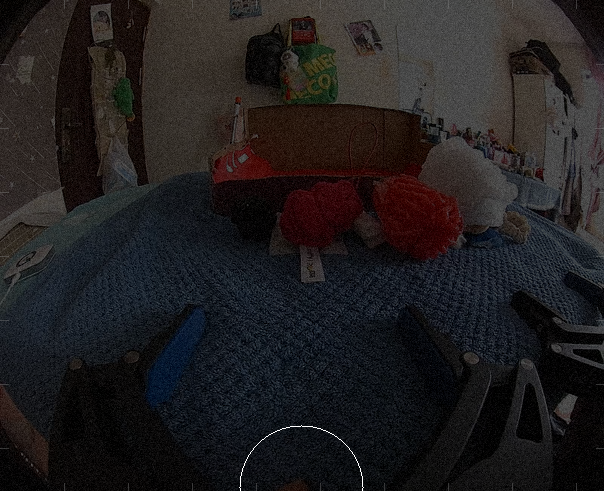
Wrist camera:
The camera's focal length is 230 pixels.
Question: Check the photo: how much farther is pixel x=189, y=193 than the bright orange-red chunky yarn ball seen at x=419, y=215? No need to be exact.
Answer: 19 cm more distance.

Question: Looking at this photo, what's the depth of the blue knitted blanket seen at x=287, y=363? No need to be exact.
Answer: 8 cm.

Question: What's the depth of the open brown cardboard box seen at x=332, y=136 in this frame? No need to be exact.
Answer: The camera is 44 cm from the open brown cardboard box seen at x=332, y=136.

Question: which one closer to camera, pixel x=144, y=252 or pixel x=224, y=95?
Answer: Going with pixel x=144, y=252.

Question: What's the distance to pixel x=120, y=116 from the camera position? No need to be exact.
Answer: Roughly 88 cm from the viewpoint.

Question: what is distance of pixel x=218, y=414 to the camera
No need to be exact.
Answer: That's 6 cm.

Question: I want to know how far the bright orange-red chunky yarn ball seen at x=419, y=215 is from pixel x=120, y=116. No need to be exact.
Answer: The distance is about 149 cm.

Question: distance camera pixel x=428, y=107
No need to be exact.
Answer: Estimated at 126 cm.

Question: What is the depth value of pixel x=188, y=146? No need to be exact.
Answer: That's 131 cm.

